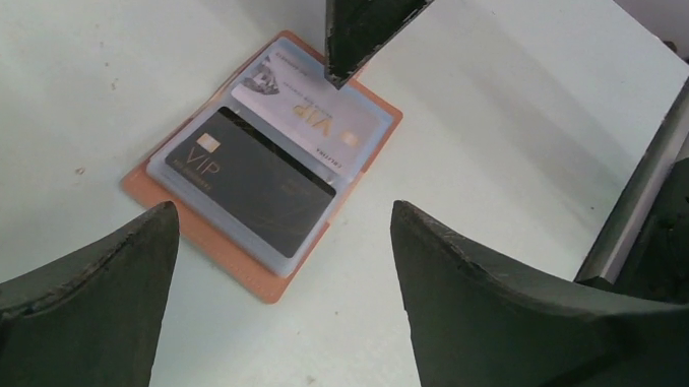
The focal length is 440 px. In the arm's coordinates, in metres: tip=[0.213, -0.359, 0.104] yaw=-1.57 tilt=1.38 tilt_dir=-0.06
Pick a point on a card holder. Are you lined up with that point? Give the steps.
Card holder: pixel (218, 230)
Where the gripper would land, going straight down: (237, 273)
Gap right in the picture ~ -0.012 m
Gap up in the picture ~ 0.020 m
Picture right, in the arm's axes = (cos(yaw), sin(yaw)) = (cos(-1.57), sin(-1.57)) = (0.001, -1.000)
Picture up, in the arm's axes = (-sin(yaw), cos(yaw)) = (1.000, 0.001)
Move = gap right * picture right + gap up * picture up = -0.012 * (0.001, -1.000) + 0.020 * (1.000, 0.001) = (0.020, 0.012) m
Goal = tip + move = (0.213, -0.359) + (0.020, 0.012) = (0.233, -0.347) m
Distance to move = sqrt(0.020**2 + 0.012**2) = 0.023 m
Lined up (within 0.02 m)? 0.023 >= 0.02, so no
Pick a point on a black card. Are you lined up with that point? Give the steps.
Black card: pixel (275, 196)
Where the gripper would land, going straight down: (237, 273)
Gap right in the picture ~ 0.018 m
Gap up in the picture ~ 0.042 m
Picture right, in the arm's axes = (cos(yaw), sin(yaw)) = (cos(-1.57), sin(-1.57)) = (0.001, -1.000)
Picture up, in the arm's axes = (-sin(yaw), cos(yaw)) = (1.000, 0.001)
Move = gap right * picture right + gap up * picture up = 0.018 * (0.001, -1.000) + 0.042 * (1.000, 0.001) = (0.042, -0.018) m
Goal = tip + move = (0.213, -0.359) + (0.042, -0.018) = (0.255, -0.377) m
Distance to move = sqrt(0.042**2 + (-0.018)**2) = 0.046 m
Lined up (within 0.02 m)? 0.046 >= 0.02, so no
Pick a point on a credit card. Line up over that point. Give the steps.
Credit card: pixel (326, 118)
Where the gripper would land, going straight down: (237, 273)
Gap right in the picture ~ 0.051 m
Gap up in the picture ~ 0.099 m
Picture right, in the arm's axes = (cos(yaw), sin(yaw)) = (cos(-1.57), sin(-1.57)) = (0.001, -1.000)
Picture up, in the arm's axes = (-sin(yaw), cos(yaw)) = (1.000, 0.001)
Move = gap right * picture right + gap up * picture up = 0.051 * (0.001, -1.000) + 0.099 * (1.000, 0.001) = (0.099, -0.051) m
Goal = tip + move = (0.213, -0.359) + (0.099, -0.051) = (0.312, -0.410) m
Distance to move = sqrt(0.099**2 + (-0.051)**2) = 0.111 m
Lined up to begin with (within 0.02 m)? 0.111 >= 0.02, so no
